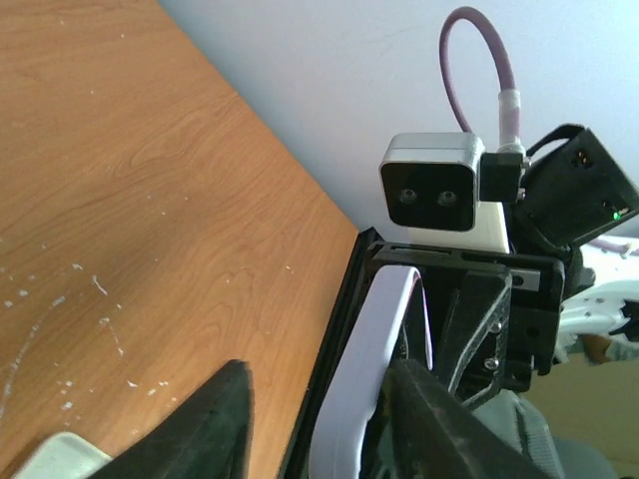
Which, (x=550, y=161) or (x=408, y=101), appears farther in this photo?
(x=408, y=101)

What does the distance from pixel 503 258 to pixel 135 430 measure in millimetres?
297

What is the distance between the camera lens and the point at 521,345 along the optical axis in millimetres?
198

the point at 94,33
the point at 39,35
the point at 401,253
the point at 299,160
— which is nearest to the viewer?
the point at 401,253

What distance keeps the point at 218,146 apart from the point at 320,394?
36.0 cm

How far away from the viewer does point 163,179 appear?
450 mm

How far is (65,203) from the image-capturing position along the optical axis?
351 mm

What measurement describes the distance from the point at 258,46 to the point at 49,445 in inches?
24.08

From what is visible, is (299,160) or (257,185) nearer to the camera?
(257,185)

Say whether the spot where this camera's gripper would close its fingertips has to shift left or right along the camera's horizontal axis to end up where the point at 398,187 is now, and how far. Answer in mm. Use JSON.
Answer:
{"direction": "right", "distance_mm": 37}

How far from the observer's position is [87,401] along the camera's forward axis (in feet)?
0.957

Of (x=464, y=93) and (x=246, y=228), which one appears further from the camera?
(x=464, y=93)

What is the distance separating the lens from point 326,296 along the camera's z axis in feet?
1.878

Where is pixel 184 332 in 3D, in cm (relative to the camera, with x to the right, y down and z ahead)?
(-12.8, 8.9, 37.8)

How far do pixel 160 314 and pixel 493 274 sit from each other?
0.989 feet

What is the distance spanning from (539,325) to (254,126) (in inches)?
21.71

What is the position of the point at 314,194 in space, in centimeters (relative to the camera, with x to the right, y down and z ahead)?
(-0.4, -8.1, 68.5)

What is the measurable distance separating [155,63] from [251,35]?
7.27 inches

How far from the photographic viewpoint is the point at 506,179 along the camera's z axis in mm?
168

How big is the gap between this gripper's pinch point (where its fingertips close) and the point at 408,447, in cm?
2.7

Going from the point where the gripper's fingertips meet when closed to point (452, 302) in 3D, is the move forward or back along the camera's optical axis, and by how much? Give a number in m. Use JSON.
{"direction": "forward", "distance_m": 0.086}

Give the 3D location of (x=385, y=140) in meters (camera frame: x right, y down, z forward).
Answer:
(0.121, -0.175, 0.679)

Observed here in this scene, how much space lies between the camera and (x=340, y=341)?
1.766 ft

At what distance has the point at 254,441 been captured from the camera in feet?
1.238

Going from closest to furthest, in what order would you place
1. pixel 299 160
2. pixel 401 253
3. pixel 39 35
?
pixel 401 253, pixel 39 35, pixel 299 160

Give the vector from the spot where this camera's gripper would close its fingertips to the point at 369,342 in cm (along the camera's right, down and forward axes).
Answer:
(1.2, -0.9, 0.5)

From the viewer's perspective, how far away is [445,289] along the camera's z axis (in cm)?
19.7
